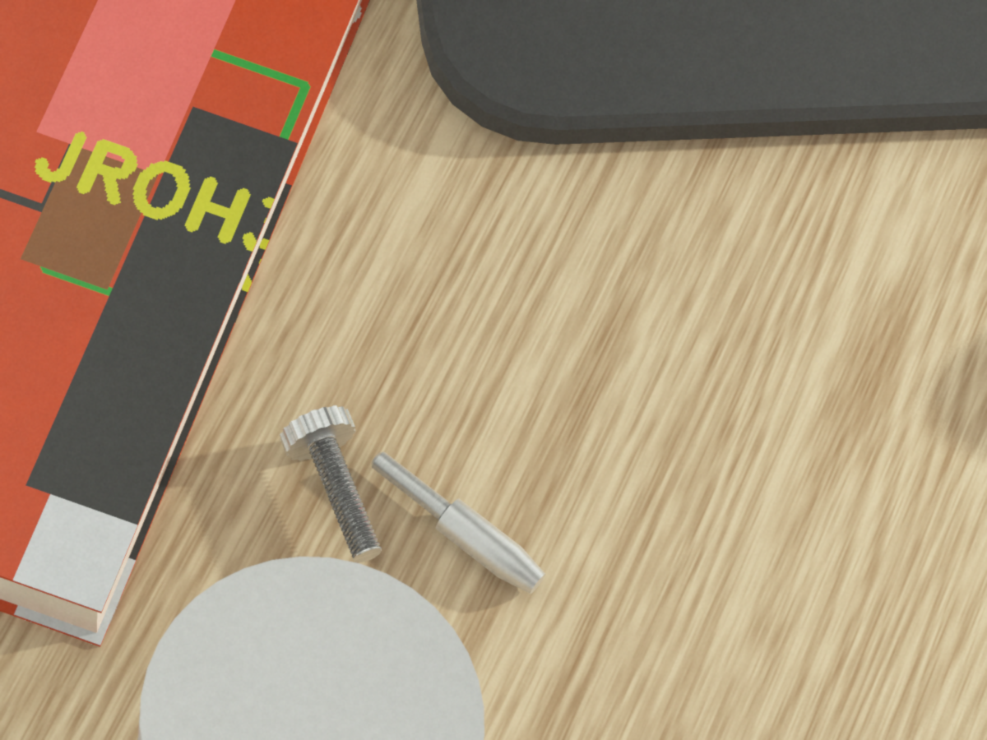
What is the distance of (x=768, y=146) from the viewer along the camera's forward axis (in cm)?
65.7

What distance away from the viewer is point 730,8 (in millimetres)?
659

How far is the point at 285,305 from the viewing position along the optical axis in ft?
2.05

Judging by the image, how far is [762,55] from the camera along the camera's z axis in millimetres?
655

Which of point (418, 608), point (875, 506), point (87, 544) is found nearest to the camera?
point (418, 608)

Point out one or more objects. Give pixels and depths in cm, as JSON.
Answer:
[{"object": "bolt", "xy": [331, 465], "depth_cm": 60.2}]

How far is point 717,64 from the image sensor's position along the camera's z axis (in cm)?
65.2

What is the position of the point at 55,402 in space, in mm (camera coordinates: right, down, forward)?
(-83, 6, 590)

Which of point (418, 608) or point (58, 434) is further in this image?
point (58, 434)

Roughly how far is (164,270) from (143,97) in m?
0.04

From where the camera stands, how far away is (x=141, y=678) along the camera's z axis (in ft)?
1.93

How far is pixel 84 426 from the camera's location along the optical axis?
589 millimetres

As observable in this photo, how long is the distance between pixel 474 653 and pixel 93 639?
0.07 meters

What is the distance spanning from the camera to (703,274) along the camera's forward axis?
0.64m

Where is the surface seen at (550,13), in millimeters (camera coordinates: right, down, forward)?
(12, -75, 653)

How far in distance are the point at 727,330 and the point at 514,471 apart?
55 mm

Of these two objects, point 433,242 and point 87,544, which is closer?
point 87,544

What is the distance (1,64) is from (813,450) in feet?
0.59
